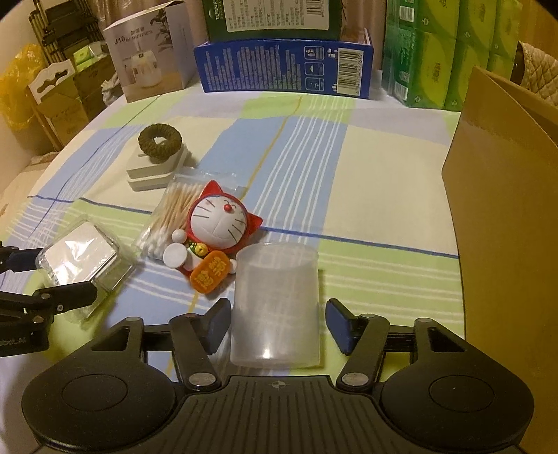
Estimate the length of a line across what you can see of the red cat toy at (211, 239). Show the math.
Actual size: about 6.3 cm
Opposite edges: (186, 275), (240, 201)
Apparent size = sqrt((240 - 186)^2 + (275 - 201)^2) = 92 px
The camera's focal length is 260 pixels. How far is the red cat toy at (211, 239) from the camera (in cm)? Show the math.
Distance = focal length * actual size / apparent size = 260 * 6.3 / 92 = 17.8 cm
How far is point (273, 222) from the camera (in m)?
0.21
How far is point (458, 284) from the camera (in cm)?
16.5
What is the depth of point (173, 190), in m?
0.22
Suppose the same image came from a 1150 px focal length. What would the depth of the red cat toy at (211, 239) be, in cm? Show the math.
Distance = focal length * actual size / apparent size = 1150 * 6.3 / 92 = 78.8 cm
